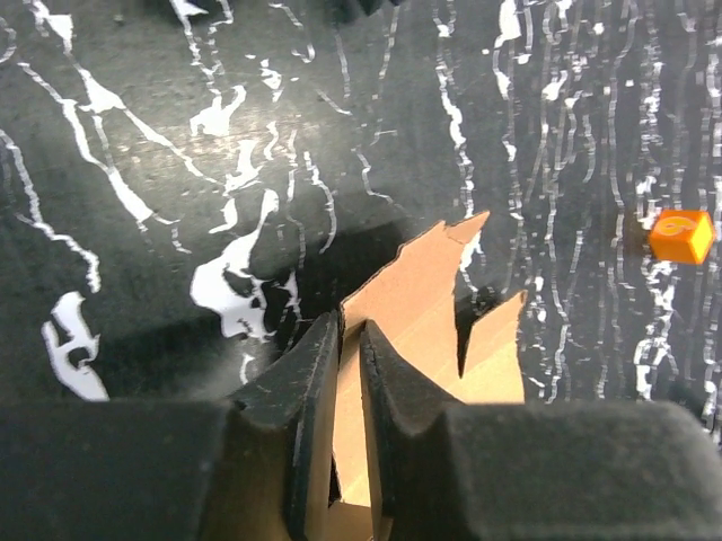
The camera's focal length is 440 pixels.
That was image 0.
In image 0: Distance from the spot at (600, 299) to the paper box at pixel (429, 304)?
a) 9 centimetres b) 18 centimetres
b

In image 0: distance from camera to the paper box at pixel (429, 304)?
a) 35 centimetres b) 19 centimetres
b

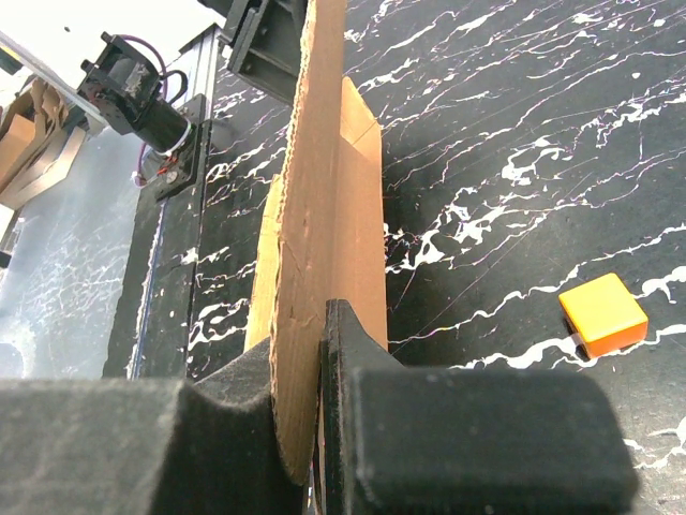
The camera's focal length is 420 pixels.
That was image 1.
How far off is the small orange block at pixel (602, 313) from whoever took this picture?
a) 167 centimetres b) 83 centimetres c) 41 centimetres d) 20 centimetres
d

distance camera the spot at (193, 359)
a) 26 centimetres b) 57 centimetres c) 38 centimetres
c

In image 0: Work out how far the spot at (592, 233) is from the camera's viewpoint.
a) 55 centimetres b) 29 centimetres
b

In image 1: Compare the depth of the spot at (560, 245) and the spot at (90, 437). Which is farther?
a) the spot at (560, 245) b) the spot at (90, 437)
a

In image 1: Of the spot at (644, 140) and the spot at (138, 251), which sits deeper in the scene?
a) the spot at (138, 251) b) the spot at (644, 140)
a

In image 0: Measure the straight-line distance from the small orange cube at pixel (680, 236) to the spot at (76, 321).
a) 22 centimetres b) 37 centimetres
b

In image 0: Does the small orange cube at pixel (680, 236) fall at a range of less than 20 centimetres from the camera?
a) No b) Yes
a

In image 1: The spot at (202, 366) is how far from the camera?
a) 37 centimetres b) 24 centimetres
a

